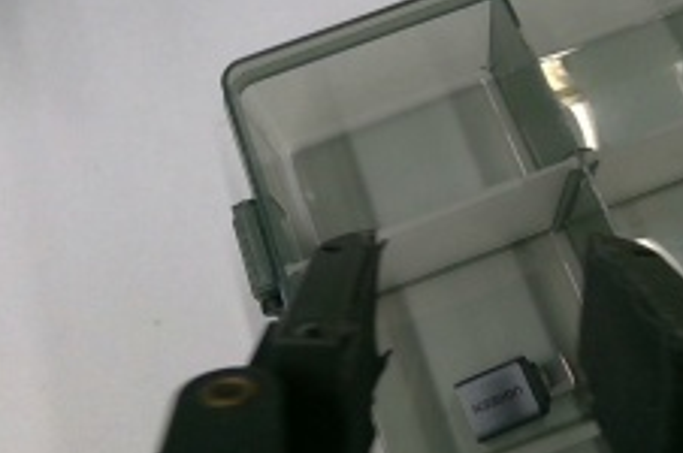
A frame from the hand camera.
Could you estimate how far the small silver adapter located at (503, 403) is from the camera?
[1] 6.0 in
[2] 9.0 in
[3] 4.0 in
1
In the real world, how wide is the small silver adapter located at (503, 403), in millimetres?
19 mm
